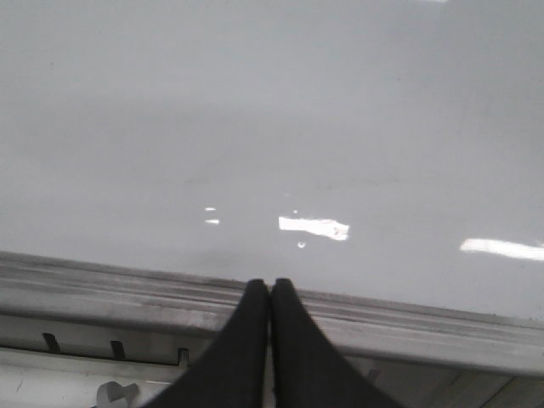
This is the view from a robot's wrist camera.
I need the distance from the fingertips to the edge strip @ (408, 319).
6.3 centimeters.

